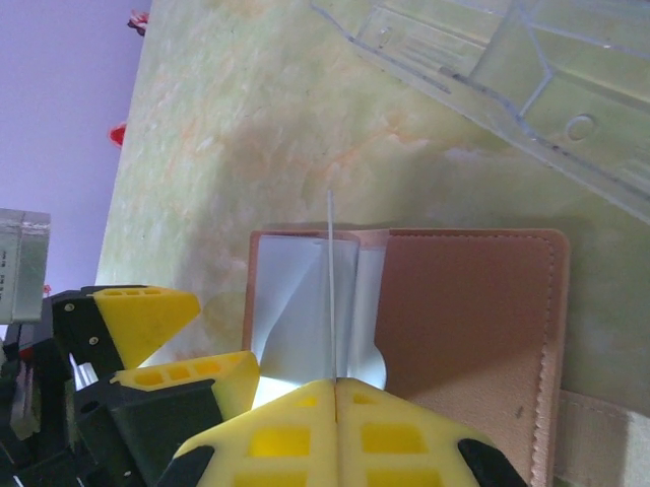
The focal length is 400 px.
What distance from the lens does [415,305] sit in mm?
133

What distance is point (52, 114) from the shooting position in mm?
553

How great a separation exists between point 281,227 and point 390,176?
0.075 m

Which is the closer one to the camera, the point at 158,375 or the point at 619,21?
the point at 619,21

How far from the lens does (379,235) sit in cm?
15.0

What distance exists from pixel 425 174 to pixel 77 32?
63.1 centimetres

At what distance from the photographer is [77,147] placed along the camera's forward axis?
0.577 m

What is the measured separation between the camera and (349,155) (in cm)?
18.1

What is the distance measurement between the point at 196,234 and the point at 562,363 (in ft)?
0.847

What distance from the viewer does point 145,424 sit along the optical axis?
0.466ft

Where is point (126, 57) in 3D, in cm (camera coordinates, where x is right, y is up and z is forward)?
(-30.7, 28.5, 59.7)

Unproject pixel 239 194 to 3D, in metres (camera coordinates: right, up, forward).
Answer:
(-0.057, 0.032, 0.257)

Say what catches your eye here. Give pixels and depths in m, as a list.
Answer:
- card holder (467, 325): 0.119 m
- credit card (331, 275): 0.157 m

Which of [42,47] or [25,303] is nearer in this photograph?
[25,303]

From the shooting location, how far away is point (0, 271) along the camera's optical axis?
0.486 feet

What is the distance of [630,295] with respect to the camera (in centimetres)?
9.5

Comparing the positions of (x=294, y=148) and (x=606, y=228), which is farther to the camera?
(x=294, y=148)

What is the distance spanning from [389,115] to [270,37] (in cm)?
13.8
